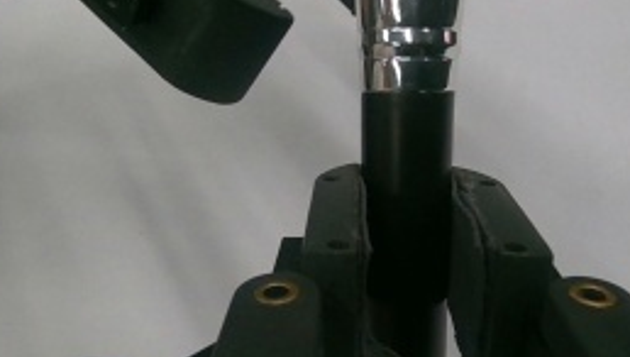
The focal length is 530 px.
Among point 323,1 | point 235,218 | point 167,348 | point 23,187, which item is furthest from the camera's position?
point 323,1

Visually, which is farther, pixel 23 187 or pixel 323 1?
pixel 323 1

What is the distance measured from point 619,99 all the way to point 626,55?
0.106 ft

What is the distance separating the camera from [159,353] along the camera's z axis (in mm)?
185

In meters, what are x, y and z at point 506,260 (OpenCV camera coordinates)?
(0.025, 0.011, 0.068)

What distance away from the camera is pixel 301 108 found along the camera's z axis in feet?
0.824

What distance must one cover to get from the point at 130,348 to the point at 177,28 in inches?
5.51

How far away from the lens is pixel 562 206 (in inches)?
7.69

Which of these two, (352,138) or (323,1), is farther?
(323,1)

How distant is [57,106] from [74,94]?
1.0 centimetres

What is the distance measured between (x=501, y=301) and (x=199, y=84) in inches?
2.28

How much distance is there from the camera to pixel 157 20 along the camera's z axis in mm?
84

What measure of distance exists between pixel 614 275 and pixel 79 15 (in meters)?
0.316

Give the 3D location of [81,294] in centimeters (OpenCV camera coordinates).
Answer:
(-8.7, 4.4, 20.6)

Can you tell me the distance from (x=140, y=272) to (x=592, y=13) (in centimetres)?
24.9

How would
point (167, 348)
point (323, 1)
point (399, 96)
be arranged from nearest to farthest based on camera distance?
point (399, 96)
point (167, 348)
point (323, 1)

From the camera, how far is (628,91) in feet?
0.746

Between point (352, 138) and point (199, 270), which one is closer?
point (199, 270)

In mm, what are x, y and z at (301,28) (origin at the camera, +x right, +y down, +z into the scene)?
(-6, -81, 292)

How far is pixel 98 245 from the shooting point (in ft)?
0.719

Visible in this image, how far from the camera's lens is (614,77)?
23.5 centimetres

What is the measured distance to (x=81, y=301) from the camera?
204 mm

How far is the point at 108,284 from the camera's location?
207mm
